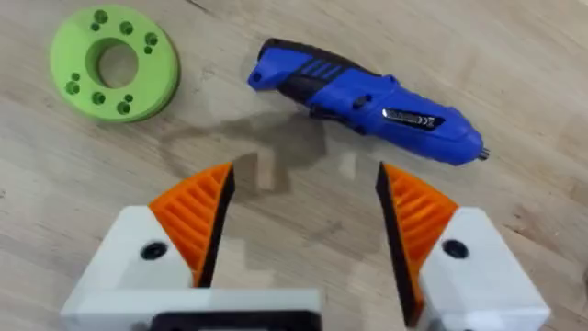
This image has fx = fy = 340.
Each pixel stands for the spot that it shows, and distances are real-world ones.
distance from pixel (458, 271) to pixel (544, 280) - 34.6 cm
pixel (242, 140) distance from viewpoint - 29.2 cm
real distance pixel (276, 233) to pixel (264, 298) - 23.1 cm
